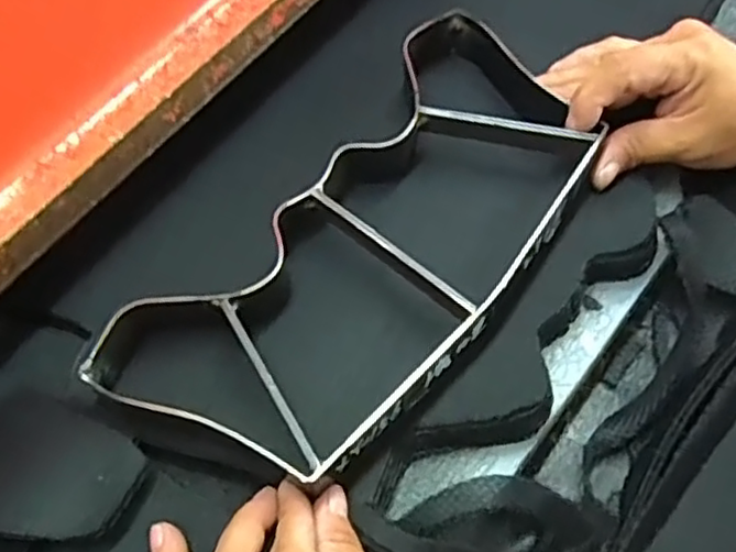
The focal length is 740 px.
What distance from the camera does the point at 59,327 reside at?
0.392 metres

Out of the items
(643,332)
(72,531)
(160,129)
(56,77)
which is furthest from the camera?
(643,332)

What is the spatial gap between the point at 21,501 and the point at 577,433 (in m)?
0.282

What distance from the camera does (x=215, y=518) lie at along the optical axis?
33.6 centimetres

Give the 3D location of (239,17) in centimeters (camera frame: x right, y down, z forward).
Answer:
(-7.0, -14.0, 41.2)

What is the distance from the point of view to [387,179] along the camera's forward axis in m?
0.428

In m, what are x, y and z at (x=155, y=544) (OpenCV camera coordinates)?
(-0.093, 0.118, 0.318)

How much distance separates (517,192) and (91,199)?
228mm

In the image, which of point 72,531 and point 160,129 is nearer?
point 72,531

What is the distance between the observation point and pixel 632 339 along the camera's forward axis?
433mm

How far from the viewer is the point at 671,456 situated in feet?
1.112

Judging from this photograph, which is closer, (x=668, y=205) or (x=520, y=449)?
(x=520, y=449)

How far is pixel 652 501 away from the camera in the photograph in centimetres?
32.9

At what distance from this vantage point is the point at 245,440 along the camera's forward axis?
0.318 m

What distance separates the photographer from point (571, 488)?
38.5 cm

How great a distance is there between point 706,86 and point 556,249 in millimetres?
112

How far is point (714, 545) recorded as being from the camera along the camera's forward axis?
0.311 m

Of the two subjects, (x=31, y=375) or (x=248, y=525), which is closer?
(x=248, y=525)

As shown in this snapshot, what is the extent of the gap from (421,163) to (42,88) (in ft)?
0.665

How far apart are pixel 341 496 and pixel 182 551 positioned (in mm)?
74

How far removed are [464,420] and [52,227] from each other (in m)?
0.221

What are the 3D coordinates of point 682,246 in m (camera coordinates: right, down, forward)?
(0.164, -0.015, 0.386)

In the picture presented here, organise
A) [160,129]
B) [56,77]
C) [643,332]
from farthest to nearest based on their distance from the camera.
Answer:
[643,332]
[160,129]
[56,77]
